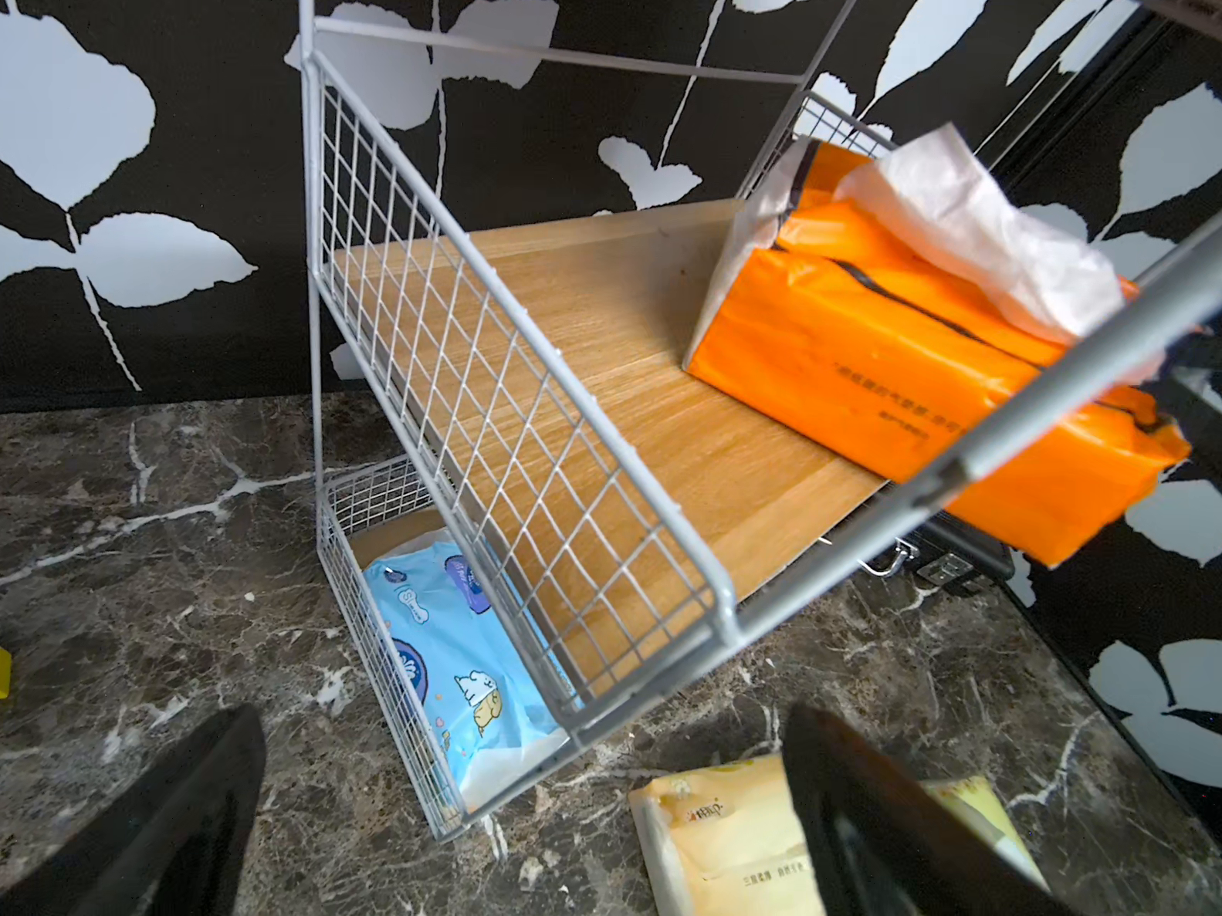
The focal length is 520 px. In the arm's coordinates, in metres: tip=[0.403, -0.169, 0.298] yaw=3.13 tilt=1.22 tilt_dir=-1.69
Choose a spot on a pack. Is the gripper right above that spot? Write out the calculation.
Pack: pixel (888, 373)
Going straight down, the gripper lands at: (392, 874)
Gap right in the picture ≈ 0.132 m
Gap up in the picture ≈ 0.120 m
Picture right, in the arm's axes = (cos(yaw), sin(yaw)) = (cos(3.13), sin(3.13)) = (-1.000, 0.012)
Picture up, in the arm's axes = (-sin(yaw), cos(yaw)) = (-0.012, -1.000)
Move = gap right * picture right + gap up * picture up = 0.132 * (-1.000, 0.012) + 0.120 * (-0.012, -1.000) = (-0.133, -0.118) m
Goal = tip + move = (0.403, -0.169) + (-0.133, -0.118) = (0.270, -0.287) m
Distance to move = sqrt((-0.133)^2 + (-0.118)^2) = 0.178 m
Lined up (within 0.02 m)? 0.178 >= 0.02, so no
